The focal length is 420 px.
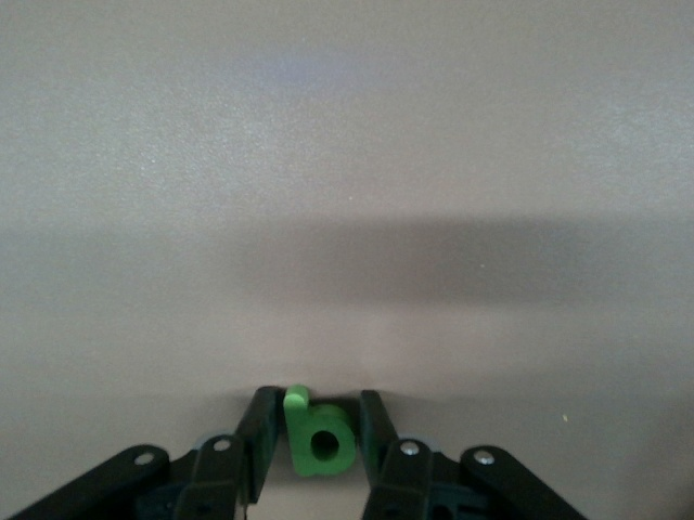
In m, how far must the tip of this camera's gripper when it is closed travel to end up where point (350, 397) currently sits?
0.02

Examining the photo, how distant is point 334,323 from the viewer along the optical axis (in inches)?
5.97

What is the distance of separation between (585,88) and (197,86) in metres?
0.13

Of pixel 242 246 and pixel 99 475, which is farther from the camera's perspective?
pixel 242 246

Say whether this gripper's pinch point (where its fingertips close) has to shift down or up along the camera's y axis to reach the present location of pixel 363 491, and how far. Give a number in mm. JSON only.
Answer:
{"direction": "down", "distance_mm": 29}

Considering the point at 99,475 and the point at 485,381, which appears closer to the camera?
the point at 99,475

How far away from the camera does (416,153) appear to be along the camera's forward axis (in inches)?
5.61

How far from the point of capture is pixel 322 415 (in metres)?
0.15

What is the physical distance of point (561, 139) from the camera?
14.0 cm

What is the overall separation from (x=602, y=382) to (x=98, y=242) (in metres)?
0.19

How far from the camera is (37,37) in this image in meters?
0.14

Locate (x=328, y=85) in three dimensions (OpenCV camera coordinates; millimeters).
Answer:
(-7, -60, 141)

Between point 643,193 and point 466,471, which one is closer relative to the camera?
point 466,471

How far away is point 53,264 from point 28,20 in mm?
84

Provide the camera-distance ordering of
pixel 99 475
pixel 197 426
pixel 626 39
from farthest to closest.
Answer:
1. pixel 197 426
2. pixel 626 39
3. pixel 99 475

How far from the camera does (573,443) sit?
15.4 centimetres

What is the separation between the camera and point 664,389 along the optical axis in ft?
0.49

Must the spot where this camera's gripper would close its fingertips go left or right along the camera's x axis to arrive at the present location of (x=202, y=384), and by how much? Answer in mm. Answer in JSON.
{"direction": "left", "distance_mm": 45}

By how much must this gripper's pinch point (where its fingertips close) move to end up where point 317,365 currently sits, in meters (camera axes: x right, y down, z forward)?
(-0.001, -0.022, -0.010)

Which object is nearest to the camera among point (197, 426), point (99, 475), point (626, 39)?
point (99, 475)

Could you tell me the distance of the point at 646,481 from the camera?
15.4 centimetres

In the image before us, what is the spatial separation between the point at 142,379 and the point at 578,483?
0.554ft

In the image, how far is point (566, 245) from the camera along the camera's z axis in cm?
14.4

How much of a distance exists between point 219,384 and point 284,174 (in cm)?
8.1

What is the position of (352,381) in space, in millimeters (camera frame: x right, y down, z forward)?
(1, 44, 154)

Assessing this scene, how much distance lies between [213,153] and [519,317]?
122 millimetres

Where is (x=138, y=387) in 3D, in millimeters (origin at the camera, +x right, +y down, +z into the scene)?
(-80, 48, 159)
